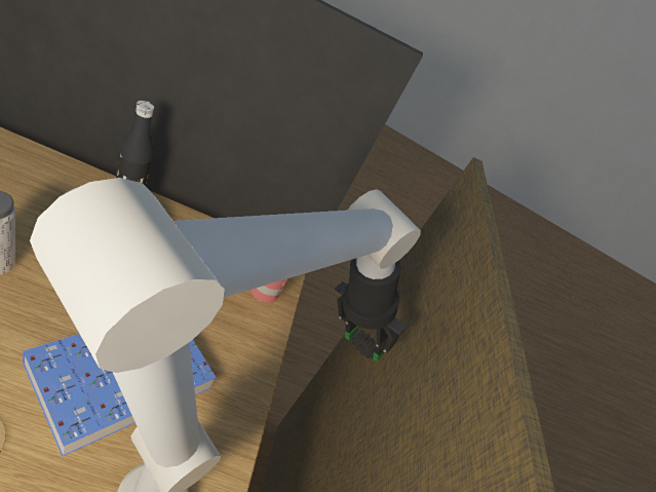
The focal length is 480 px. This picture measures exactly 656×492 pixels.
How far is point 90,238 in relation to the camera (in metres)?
0.231

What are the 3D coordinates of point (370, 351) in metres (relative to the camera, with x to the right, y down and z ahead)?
(0.071, 0.179, 0.822)

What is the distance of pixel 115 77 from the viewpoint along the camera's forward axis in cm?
100.2

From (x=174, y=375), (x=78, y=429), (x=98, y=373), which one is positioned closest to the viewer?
(x=174, y=375)

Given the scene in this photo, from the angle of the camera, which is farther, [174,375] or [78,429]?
[78,429]

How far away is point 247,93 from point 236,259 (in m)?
0.758

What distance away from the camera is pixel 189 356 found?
1.135 ft

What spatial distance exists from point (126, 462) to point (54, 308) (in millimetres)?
288

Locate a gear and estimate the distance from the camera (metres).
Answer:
[363, 343], 0.820 metres

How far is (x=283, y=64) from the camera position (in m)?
0.935

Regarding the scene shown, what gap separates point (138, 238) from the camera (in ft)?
0.770

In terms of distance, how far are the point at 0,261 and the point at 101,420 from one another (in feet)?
1.050

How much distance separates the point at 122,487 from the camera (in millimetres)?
632

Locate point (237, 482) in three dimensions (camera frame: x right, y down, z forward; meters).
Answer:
(-0.136, 0.355, 0.728)

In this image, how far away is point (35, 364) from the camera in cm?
69.7

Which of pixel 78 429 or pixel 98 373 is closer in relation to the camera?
pixel 78 429

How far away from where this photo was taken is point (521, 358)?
1.857 ft

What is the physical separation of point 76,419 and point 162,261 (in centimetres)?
56.1
